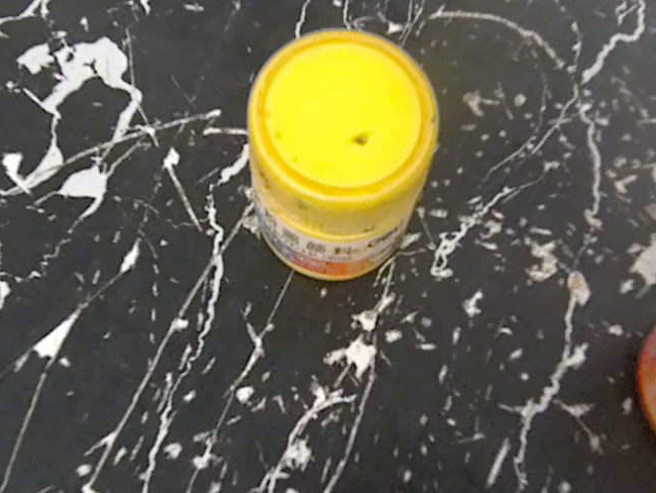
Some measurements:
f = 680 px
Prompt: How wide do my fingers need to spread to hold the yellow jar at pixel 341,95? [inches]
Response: Looks like 1.2 in.

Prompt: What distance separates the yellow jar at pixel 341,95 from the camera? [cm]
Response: About 11.6 cm from the camera.

